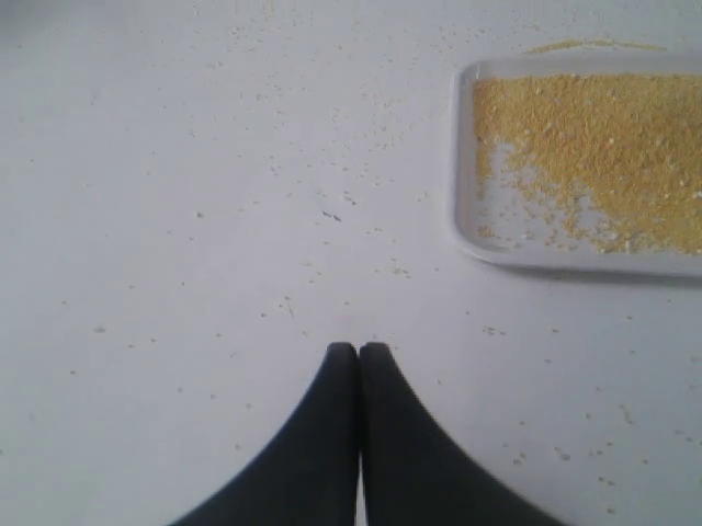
Point [184, 467] to point [422, 114], how far, in centimetres? Tell me briefly. Just about 26.8 centimetres.
Point [298, 166] to point [200, 187], how far, in centimetres? Tell me briefly. Just about 6.6 centimetres.
Point [557, 432] to point [656, 210], how far, in centimetres? Tell me briefly. Just about 14.3 centimetres.
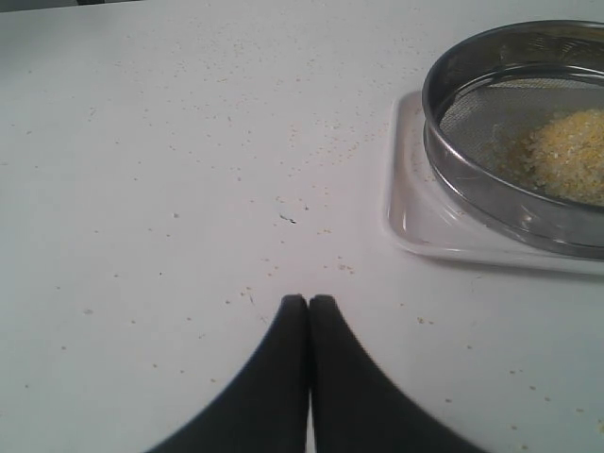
Point [80, 302] to point [155, 403], how far, in centimetres? Tell me briefly. Just about 9.1 centimetres.
Point [356, 232] to point [303, 206], how far, in centimetres? Tell me briefly. Just about 4.6 centimetres.
Point [354, 288] to point [283, 407], how far, in centimetres? Tell me briefly. Just about 21.8 centimetres.
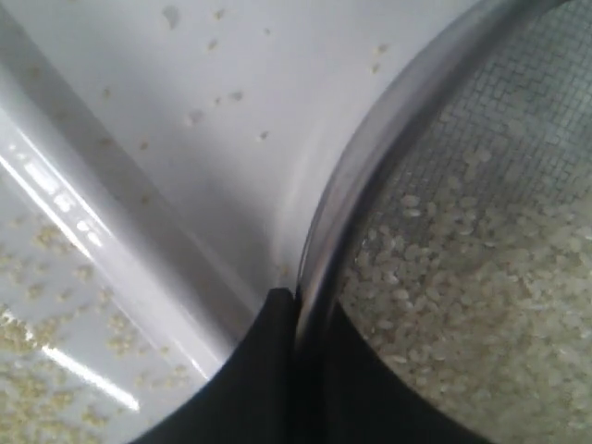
Point [471, 151] to point [121, 191], how far, in centimetres? Tell me briefly. Just about 9.5 centimetres.
Point [520, 153] to point [222, 226], how far, in centimetres? Tell me briefly. Just about 8.6 centimetres.
Point [79, 362] to point [187, 37], how far, in centimetres? Tell me briefly. Just about 9.2 centimetres.
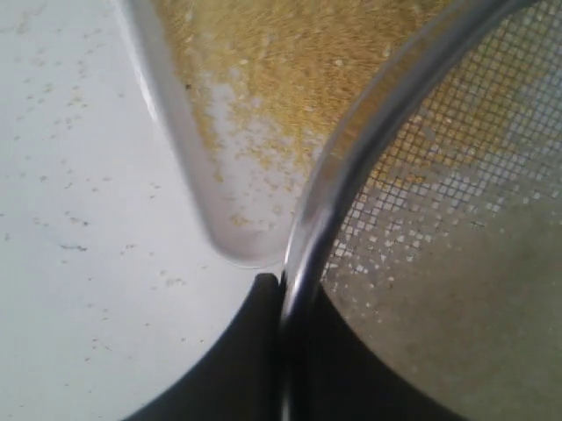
Point [279, 92] to point [54, 72], how far, in centimetres? Tell me briefly. Just about 11.4 centimetres.
Point [116, 267] to point [129, 127], how far, in centimetres? Tell me briefly. Just about 8.4 centimetres.
Point [37, 395] to point [138, 326], how far, in centimetres? Tell me briefly. Just about 8.2 centimetres.
